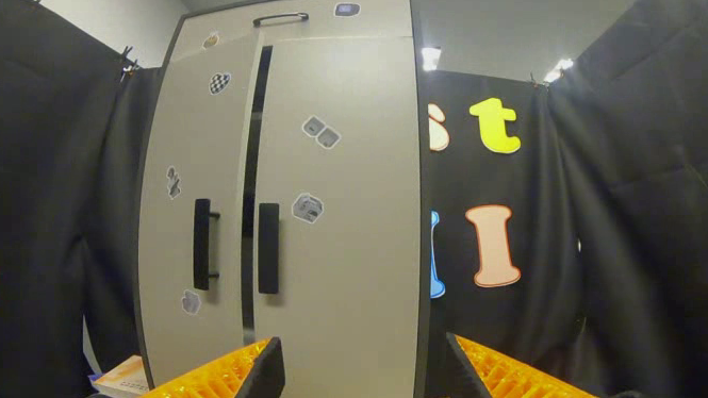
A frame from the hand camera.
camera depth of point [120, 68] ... 122.1 centimetres
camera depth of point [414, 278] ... 47.0 centimetres
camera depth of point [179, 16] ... 212.1 centimetres
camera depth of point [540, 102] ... 124.4 centimetres
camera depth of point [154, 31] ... 185.3 centimetres
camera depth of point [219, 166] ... 51.4 centimetres
